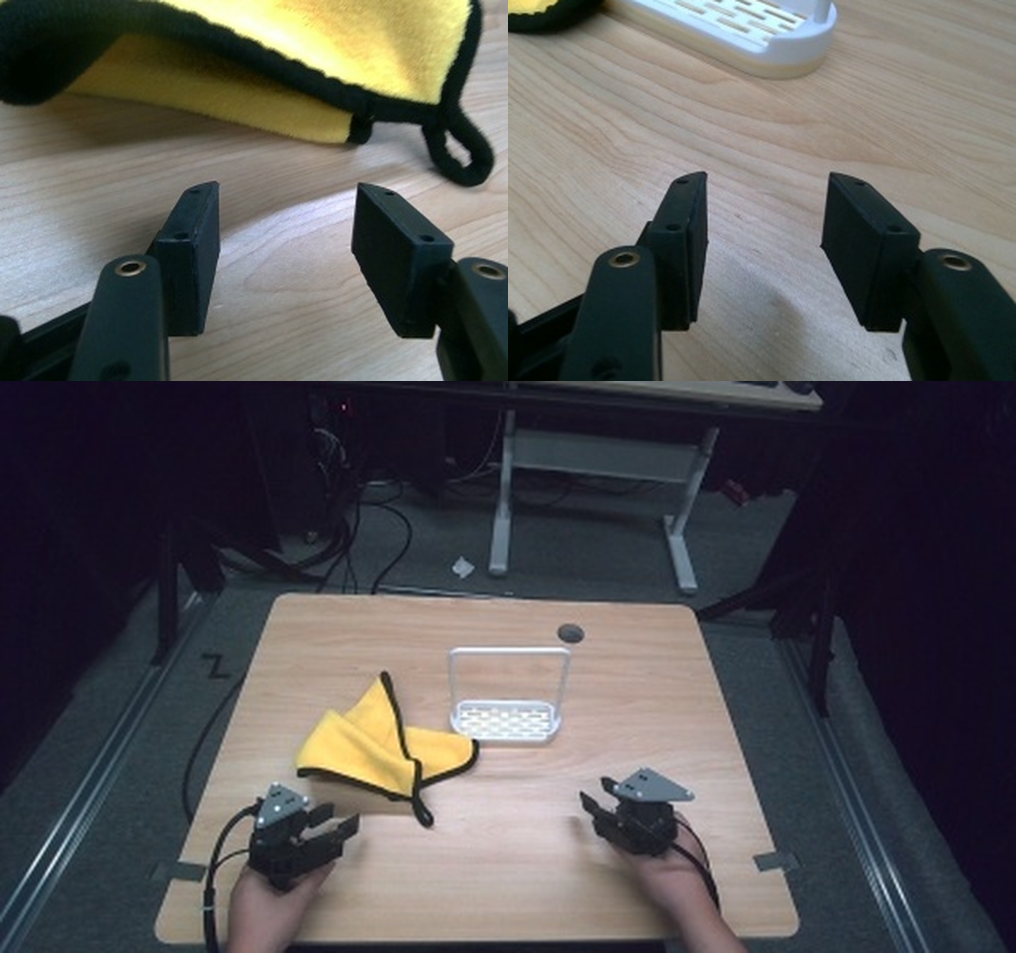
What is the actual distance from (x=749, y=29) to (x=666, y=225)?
16.4 cm

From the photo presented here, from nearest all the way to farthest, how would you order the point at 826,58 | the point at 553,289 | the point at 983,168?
1. the point at 553,289
2. the point at 983,168
3. the point at 826,58

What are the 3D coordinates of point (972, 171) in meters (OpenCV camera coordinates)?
(0.098, -0.009, 0.174)

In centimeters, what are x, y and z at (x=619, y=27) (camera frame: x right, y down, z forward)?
(-8.7, -10.0, 21.2)

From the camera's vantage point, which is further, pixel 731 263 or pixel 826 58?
pixel 826 58

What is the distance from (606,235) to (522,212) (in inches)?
1.40

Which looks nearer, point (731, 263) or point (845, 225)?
point (845, 225)

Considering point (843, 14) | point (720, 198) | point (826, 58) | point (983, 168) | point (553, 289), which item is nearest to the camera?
point (553, 289)

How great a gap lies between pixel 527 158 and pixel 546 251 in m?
0.048

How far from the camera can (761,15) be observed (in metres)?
0.213

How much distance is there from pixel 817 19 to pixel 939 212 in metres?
0.113

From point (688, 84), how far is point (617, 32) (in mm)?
66

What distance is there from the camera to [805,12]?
0.712 feet

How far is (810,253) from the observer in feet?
0.454

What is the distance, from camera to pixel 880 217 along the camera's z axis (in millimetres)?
80

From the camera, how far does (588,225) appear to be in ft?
0.437

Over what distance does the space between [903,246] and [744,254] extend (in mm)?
70

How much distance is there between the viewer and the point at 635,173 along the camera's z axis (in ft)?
0.492

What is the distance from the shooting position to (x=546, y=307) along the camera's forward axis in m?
0.114

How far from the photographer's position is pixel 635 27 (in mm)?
214

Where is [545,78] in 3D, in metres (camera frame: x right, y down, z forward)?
(-0.114, -0.059, 0.179)

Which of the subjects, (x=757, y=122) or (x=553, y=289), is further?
(x=757, y=122)

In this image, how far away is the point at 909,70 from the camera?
0.218 meters
